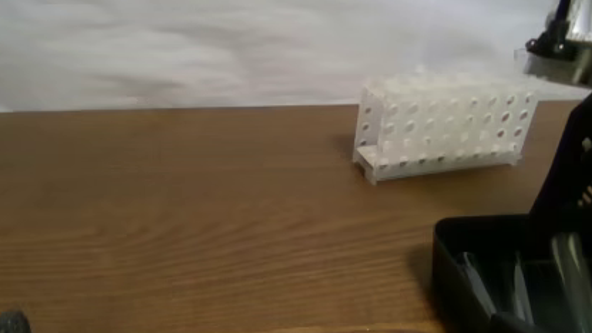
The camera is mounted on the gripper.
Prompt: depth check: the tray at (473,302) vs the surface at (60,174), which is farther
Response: The surface at (60,174).

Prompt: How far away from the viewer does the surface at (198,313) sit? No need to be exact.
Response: 318 mm.

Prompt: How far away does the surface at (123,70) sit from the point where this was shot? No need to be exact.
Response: 580 mm.

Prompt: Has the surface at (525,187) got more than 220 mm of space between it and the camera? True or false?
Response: True.

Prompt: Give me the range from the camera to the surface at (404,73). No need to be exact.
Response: 648 mm.

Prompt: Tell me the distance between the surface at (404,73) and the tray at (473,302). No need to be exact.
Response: 407 mm.

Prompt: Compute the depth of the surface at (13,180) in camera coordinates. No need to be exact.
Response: 448 mm.

